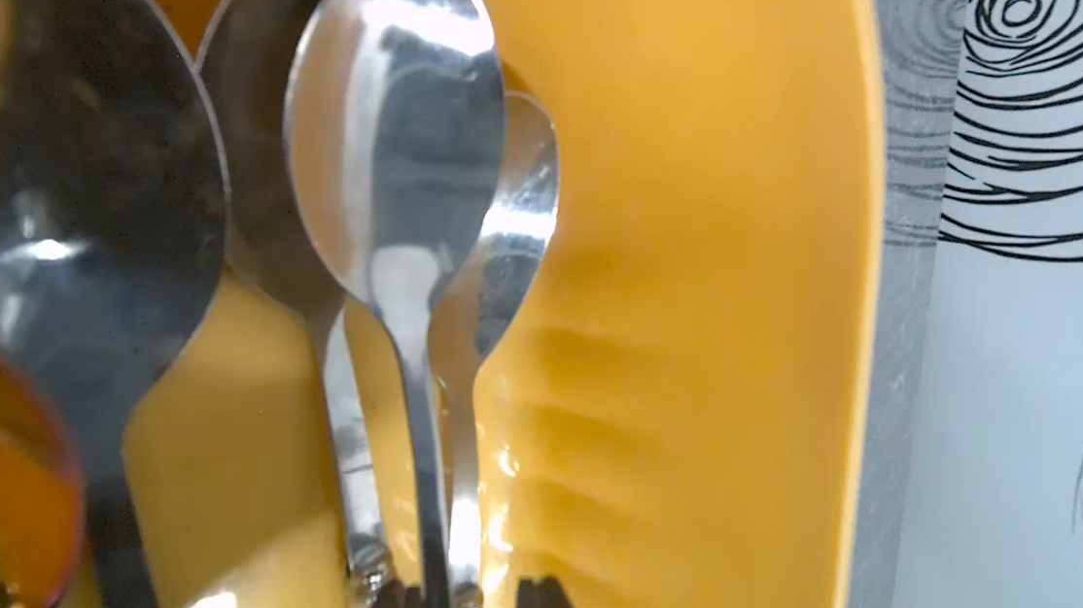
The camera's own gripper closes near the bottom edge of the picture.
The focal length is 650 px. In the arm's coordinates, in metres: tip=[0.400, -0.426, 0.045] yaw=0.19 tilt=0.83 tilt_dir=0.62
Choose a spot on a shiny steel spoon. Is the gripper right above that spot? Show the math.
Shiny steel spoon: pixel (244, 57)
Going straight down, the gripper lands at: (371, 536)
Gap right in the image ≈ -0.024 m
Gap up in the image ≈ 0.072 m
Image right, in the arm's axes = (cos(yaw), sin(yaw)) = (cos(0.19), sin(0.19)) = (0.982, 0.189)
Image up, in the arm's axes = (-sin(yaw), cos(yaw)) = (-0.189, 0.982)
Move = gap right · image right + gap up · image up = -0.024 · (0.982, 0.189) + 0.072 · (-0.189, 0.982) = (-0.037, 0.066) m
Goal = tip + move = (0.400, -0.426) + (-0.037, 0.066) = (0.363, -0.360) m
Distance to move = √((-0.037)² + 0.066²) = 0.076 m
Lined up (within 0.02 m)? 0.076 ≥ 0.02, so no
